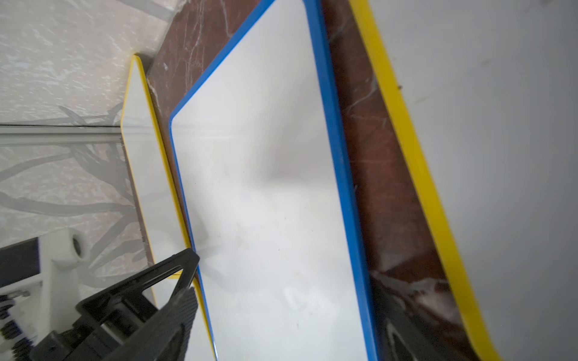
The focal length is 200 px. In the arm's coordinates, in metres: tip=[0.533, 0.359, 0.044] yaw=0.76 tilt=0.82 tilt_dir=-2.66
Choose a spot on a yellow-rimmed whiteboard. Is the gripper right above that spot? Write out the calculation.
Yellow-rimmed whiteboard: pixel (476, 73)
Spot straight below the gripper: (321, 267)
Offset right in the image ~ 0.049 m
Offset up in the image ~ 0.088 m
Image right, in the arm's axes = (cos(yaw), sin(yaw)) = (cos(0.76), sin(0.76)) = (0.725, 0.689)
Image up, in the arm's axes = (-sin(yaw), cos(yaw)) = (-0.689, 0.725)
Move = offset right * image right + offset up * image up = 0.049 * (0.725, 0.689) + 0.088 * (-0.689, 0.725) = (-0.025, 0.098) m
Target = tip + move = (0.533, 0.359) + (-0.025, 0.098) = (0.508, 0.457) m
Distance to move = sqrt((-0.025)**2 + 0.098**2) = 0.101 m
Lined up (within 0.02 m)? 0.101 >= 0.02, so no
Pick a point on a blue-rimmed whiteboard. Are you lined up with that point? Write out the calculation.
Blue-rimmed whiteboard: pixel (257, 138)
Spot straight below the gripper: (321, 267)
Offset right in the image ~ -0.054 m
Offset up in the image ~ 0.064 m
Image right, in the arm's axes = (cos(yaw), sin(yaw)) = (cos(0.76), sin(0.76)) = (0.725, 0.689)
Image up, in the arm's axes = (-sin(yaw), cos(yaw)) = (-0.689, 0.725)
Move = offset right * image right + offset up * image up = -0.054 * (0.725, 0.689) + 0.064 * (-0.689, 0.725) = (-0.083, 0.009) m
Target = tip + move = (0.533, 0.359) + (-0.083, 0.009) = (0.450, 0.368) m
Distance to move = sqrt((-0.083)**2 + 0.009**2) = 0.083 m
Lined up (within 0.02 m)? 0.083 >= 0.02, so no
